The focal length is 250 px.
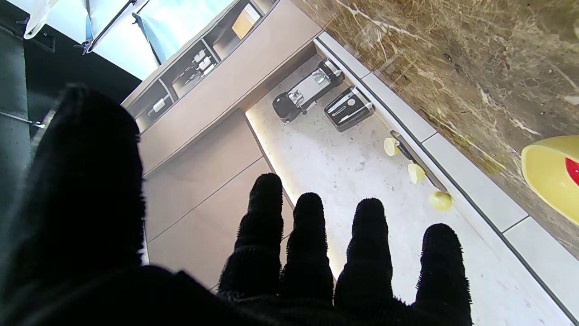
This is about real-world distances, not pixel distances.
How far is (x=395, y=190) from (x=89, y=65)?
3261 millimetres

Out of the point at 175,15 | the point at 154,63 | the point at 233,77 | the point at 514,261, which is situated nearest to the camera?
the point at 514,261

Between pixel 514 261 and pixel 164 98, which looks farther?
pixel 164 98

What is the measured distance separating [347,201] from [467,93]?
34.4cm

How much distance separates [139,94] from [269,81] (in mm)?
583

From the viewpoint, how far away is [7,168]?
2.040 meters

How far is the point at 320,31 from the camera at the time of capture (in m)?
0.808

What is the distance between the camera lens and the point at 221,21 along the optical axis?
1017 millimetres

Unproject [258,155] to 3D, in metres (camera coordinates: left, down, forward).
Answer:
(0.105, -0.035, 0.752)

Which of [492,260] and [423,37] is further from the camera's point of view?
[492,260]

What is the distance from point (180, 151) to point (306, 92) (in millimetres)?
506

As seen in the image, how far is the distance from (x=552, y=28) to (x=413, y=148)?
17.16 inches

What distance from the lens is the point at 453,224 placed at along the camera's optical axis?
510 millimetres

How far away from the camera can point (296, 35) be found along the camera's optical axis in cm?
85.4

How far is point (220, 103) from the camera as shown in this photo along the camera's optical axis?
892mm

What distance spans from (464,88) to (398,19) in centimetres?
11.8

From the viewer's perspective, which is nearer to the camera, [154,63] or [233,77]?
[233,77]

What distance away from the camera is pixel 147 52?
244.4cm

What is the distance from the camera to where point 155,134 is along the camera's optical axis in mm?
961

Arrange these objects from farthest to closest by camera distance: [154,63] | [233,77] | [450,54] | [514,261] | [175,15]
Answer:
1. [154,63]
2. [175,15]
3. [233,77]
4. [514,261]
5. [450,54]

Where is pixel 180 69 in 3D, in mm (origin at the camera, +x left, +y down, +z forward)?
(483, -417, 1054)

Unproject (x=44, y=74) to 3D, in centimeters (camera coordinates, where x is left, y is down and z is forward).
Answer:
(255.6, -94.2, 249.4)

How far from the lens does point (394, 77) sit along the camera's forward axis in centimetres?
46.6
